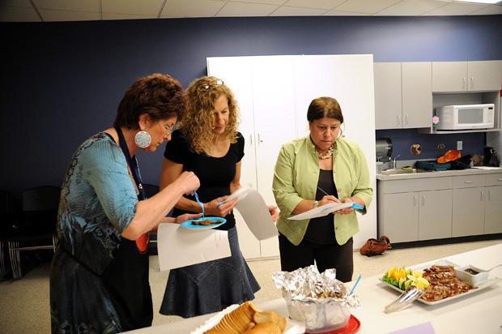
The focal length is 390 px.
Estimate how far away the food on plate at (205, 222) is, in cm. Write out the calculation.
Edges: (192, 222), (222, 222)
Real size ~ 11.6 cm
Size in pixels = 222 - 192 = 30 px
Depth = focal length * real size / size in pixels = 390 * 11.6 / 30 = 150.8 cm
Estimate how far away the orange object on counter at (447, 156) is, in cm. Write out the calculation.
Edges: (436, 159), (461, 153)
Real size ~ 32.3 cm
Size in pixels = sqrt((461 - 436)**2 + (159 - 153)**2) = 26 px
Depth = focal length * real size / size in pixels = 390 * 32.3 / 26 = 484.5 cm
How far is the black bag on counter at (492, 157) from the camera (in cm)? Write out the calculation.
Edges: (491, 146), (491, 166)
Real size ~ 25.5 cm
Size in pixels = 166 - 146 = 20 px
Depth = focal length * real size / size in pixels = 390 * 25.5 / 20 = 497.2 cm
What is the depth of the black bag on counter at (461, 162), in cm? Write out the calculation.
Edges: (450, 165), (472, 160)
Real size ~ 27.0 cm
Size in pixels = sqrt((472 - 450)**2 + (165 - 160)**2) = 23 px
Depth = focal length * real size / size in pixels = 390 * 27.0 / 23 = 457.8 cm
